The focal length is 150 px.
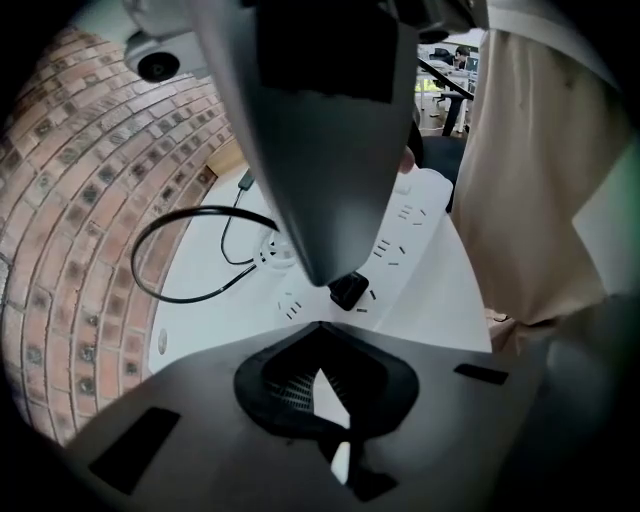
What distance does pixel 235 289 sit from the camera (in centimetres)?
19.2

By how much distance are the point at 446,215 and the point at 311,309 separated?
0.174 m

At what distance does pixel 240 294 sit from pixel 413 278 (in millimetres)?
205

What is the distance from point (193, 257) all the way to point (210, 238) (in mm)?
63

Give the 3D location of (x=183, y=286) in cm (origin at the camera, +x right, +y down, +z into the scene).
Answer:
(-28.8, 7.7, 24.8)

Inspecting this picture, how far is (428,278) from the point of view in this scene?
12.1 centimetres

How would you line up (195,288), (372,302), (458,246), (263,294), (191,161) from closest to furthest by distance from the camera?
(372,302), (458,246), (263,294), (195,288), (191,161)

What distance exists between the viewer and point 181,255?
315 mm

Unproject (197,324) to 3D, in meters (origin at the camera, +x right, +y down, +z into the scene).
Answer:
(-0.196, 0.119, 0.187)

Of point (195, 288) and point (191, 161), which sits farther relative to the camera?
point (191, 161)

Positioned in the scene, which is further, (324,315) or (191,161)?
(191,161)

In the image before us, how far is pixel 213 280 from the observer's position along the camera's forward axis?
0.219 m

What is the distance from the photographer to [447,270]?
117mm

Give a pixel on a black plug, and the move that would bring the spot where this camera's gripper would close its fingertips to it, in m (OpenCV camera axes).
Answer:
(349, 290), offset (0.012, -0.025, -0.009)

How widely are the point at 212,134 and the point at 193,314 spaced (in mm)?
716

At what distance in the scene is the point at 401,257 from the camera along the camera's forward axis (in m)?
0.108

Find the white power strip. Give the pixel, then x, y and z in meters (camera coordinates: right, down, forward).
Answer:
[410,225], at (0.075, -0.021, 0.115)

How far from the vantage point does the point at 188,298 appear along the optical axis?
223 millimetres

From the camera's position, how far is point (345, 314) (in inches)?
4.10
